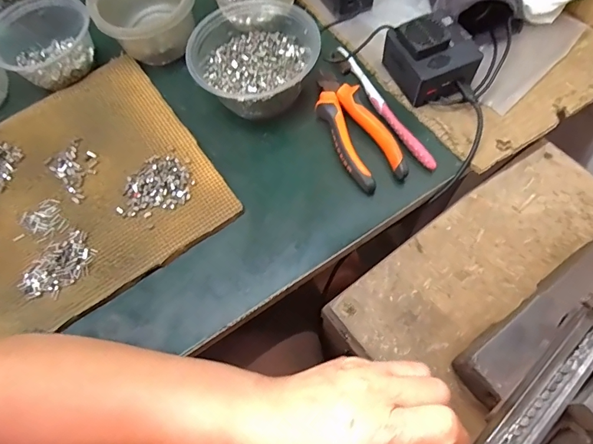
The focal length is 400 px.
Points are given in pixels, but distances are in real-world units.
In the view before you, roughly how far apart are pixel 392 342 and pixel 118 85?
41.3 centimetres

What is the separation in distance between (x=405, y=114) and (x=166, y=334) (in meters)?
0.33

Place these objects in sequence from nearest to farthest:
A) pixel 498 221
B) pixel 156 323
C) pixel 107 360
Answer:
pixel 107 360, pixel 156 323, pixel 498 221

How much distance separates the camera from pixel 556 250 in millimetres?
381

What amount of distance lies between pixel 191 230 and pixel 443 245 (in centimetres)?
24.7

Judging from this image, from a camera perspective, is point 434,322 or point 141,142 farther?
point 141,142

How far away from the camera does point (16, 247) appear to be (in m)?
0.39

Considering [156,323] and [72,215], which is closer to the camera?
[156,323]

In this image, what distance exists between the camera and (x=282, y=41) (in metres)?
0.45

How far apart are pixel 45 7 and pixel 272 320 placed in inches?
20.51

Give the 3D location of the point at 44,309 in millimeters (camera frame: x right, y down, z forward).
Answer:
(-228, 79, 361)

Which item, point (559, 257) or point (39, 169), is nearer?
point (559, 257)

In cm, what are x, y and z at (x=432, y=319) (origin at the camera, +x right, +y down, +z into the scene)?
(12.5, 8.9, 36.6)

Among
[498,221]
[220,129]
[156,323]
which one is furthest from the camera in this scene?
[220,129]

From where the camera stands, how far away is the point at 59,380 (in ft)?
0.83

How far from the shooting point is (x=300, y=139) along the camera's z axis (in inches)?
17.30

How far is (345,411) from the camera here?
8.82 inches

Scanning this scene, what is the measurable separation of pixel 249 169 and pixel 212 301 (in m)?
0.14

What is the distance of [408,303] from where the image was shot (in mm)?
373

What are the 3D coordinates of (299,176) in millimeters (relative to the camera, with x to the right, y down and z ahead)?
(3, -47, 416)

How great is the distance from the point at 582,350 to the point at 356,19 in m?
0.42

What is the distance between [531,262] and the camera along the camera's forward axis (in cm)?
37.9

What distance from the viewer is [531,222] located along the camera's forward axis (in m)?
0.40
